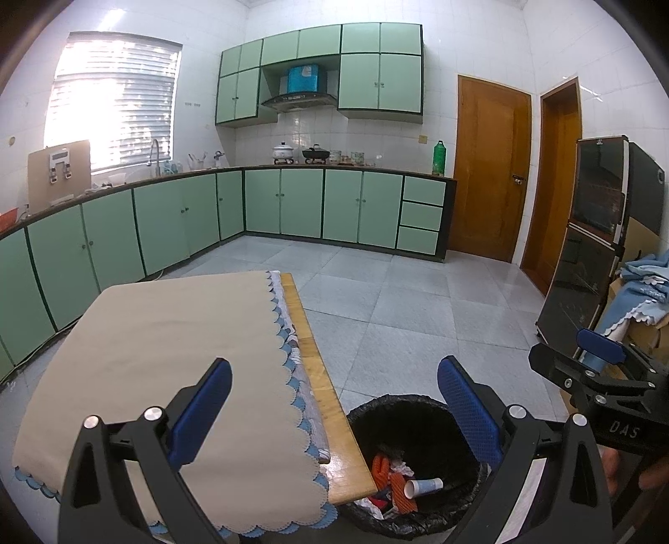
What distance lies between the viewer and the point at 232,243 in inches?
97.16

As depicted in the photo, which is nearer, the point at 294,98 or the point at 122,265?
the point at 122,265

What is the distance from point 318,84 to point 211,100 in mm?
1273

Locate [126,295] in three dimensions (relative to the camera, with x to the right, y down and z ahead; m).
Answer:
(-0.535, 0.027, 0.495)

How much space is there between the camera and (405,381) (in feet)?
3.186

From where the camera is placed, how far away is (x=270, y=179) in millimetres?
2378

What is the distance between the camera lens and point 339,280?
1783mm

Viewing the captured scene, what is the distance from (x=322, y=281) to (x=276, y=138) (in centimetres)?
204.5

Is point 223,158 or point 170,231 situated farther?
point 223,158

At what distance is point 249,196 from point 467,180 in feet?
7.590

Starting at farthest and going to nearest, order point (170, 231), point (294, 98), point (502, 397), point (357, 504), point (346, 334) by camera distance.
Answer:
point (294, 98) → point (170, 231) → point (346, 334) → point (502, 397) → point (357, 504)

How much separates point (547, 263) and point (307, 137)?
2.942m

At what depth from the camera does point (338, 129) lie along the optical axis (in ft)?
7.999

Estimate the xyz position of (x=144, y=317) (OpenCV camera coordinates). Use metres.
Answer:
(-0.400, 0.069, 0.425)

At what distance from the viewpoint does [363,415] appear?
1.679 feet

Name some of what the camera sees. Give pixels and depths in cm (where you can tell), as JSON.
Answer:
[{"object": "blue cloth", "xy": [640, 289]}, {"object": "beige cloth", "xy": [159, 356], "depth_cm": 34.0}, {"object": "wooden table", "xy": [322, 402], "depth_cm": 31.6}]

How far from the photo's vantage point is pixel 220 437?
0.238 meters

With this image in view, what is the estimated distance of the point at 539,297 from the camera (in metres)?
1.682
